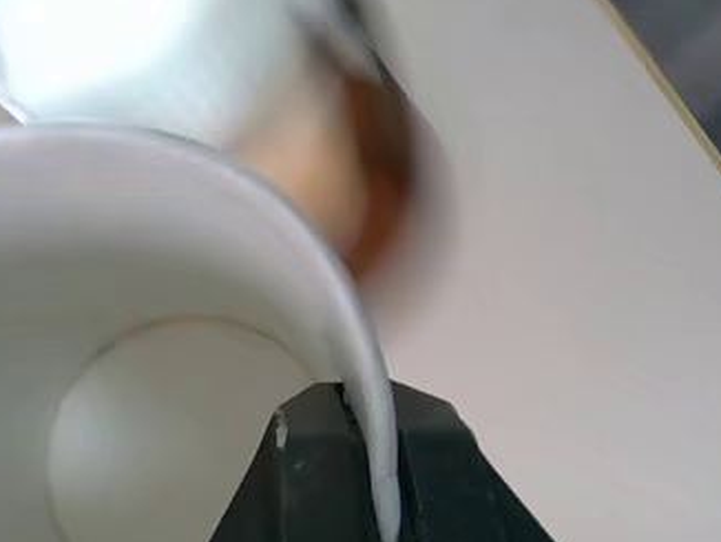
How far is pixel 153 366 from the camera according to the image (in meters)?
0.130

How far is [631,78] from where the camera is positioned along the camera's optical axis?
285 mm

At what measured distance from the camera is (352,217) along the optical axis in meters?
0.272

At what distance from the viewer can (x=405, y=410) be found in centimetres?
7.8

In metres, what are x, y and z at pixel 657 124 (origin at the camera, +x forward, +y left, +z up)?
(0.279, -0.089, 0.044)

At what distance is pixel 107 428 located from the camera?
5.20 inches

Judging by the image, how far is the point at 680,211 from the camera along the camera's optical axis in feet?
0.886

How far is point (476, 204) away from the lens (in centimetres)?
27.7

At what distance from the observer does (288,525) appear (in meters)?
0.064

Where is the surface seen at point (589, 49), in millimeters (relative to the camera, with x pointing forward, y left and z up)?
(289, -70, 69)

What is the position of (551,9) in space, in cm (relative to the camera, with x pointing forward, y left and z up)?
(29.4, -6.0, 8.3)

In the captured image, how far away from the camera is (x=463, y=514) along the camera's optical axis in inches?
2.64
